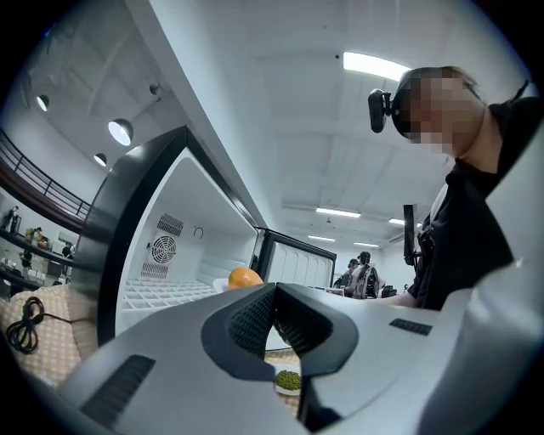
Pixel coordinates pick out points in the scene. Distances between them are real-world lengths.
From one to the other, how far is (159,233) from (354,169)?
142.00 inches

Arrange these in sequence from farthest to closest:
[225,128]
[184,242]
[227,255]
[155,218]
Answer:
1. [225,128]
2. [227,255]
3. [184,242]
4. [155,218]

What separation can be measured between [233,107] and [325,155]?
7.233 feet

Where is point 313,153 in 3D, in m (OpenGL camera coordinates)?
(0.916, 1.507, -2.719)

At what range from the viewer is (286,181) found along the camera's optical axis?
12.135 feet

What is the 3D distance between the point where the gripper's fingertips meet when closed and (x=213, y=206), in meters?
0.248

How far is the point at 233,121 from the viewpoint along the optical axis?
1.342 meters

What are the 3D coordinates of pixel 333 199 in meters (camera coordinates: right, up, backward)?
(1.935, 0.614, -3.899)

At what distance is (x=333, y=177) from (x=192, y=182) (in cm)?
361.3

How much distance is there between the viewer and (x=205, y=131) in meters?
1.063

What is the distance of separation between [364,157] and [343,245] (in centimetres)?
472.0

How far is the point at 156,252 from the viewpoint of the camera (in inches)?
10.87

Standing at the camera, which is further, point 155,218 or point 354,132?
point 354,132

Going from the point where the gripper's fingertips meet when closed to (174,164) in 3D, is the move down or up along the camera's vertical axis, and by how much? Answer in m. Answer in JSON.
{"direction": "up", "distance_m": 0.122}

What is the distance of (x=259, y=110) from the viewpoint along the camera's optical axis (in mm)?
1828

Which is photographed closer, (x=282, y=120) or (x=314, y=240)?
(x=282, y=120)

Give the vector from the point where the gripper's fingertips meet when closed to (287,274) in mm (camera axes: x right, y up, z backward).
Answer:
(47, -167, -363)

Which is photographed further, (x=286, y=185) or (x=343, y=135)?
(x=286, y=185)

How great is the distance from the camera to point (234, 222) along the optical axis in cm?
37.0

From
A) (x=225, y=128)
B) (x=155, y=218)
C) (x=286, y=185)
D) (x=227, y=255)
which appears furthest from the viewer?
(x=286, y=185)

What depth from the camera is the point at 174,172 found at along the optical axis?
17.2 centimetres

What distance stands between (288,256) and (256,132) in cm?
223.2

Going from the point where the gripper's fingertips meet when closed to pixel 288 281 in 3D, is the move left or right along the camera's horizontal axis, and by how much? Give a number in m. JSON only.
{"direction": "right", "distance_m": 0.050}

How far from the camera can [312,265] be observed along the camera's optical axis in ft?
1.769

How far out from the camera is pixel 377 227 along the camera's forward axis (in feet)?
14.643

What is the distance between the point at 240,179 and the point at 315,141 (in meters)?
1.907

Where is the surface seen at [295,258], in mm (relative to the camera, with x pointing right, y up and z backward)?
(89, -166, -506)
